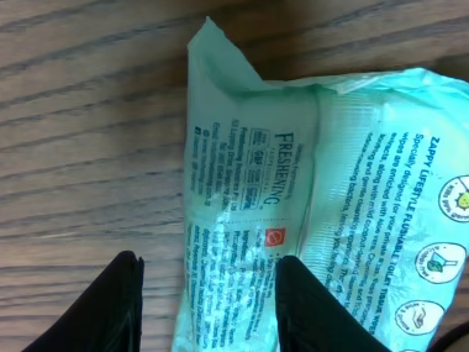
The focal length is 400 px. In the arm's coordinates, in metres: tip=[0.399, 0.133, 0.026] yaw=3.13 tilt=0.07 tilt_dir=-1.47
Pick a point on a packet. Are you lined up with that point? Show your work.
Packet: at (344, 164)
Going straight down, the gripper lands at: (219, 264)
Gap right in the image ≈ 0.029 m
Gap up in the image ≈ 0.026 m
Image right, in the arm's axes = (cos(yaw), sin(yaw)) = (cos(3.13), sin(3.13)) = (-1.000, 0.012)
Image up, in the arm's axes = (-sin(yaw), cos(yaw)) = (-0.012, -1.000)
Move = gap right × image right + gap up × image up = 0.029 × (-1.000, 0.012) + 0.026 × (-0.012, -1.000) = (-0.029, -0.026) m
Goal = tip + move = (0.399, 0.133) + (-0.029, -0.026) = (0.370, 0.107) m
Length of the move = √((-0.029)² + (-0.026)²) = 0.039 m
Lined up (within 0.02 m)? 0.039 ≥ 0.02, so no
